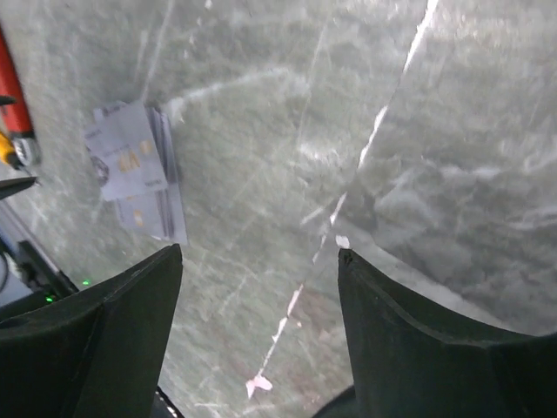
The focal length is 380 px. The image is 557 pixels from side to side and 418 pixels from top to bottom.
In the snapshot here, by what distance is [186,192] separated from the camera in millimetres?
232

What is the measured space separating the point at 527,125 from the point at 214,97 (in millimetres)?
137

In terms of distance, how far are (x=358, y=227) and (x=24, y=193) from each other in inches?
16.22

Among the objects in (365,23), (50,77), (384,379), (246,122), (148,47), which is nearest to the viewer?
(384,379)

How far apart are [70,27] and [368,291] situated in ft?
0.899

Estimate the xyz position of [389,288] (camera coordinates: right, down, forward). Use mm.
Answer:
(29, 21, 99)

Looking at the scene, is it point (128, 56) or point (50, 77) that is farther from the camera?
point (50, 77)

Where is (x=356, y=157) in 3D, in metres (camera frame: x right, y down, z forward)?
(0.032, -0.021, 0.154)

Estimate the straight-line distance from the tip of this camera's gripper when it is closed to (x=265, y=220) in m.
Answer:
0.050

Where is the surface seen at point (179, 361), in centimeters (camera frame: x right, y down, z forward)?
(-8.1, 12.5, 30.6)

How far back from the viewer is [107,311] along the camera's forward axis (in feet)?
0.272

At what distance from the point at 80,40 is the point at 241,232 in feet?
0.580

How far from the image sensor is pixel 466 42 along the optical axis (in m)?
0.119

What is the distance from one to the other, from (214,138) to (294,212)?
6.1 cm

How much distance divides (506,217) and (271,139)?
0.101 meters

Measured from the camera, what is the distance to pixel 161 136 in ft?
0.736

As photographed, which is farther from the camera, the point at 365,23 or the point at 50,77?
the point at 50,77

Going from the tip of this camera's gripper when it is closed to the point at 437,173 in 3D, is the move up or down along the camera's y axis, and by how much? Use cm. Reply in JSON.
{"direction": "up", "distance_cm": 3.1}

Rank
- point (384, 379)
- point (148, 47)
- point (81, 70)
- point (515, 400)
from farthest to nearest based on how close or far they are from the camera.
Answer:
1. point (81, 70)
2. point (148, 47)
3. point (384, 379)
4. point (515, 400)

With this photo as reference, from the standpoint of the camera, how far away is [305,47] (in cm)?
15.3

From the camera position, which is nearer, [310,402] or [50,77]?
[310,402]

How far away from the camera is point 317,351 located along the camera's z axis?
0.203 meters

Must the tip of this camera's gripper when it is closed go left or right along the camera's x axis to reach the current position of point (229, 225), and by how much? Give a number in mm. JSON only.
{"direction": "left", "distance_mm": 20}

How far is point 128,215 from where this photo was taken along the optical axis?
0.874 feet

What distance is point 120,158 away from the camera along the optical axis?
24.9cm

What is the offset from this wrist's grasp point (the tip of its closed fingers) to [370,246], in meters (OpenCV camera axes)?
(0.048, -0.002, 0.014)

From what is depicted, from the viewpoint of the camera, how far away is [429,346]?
0.203ft
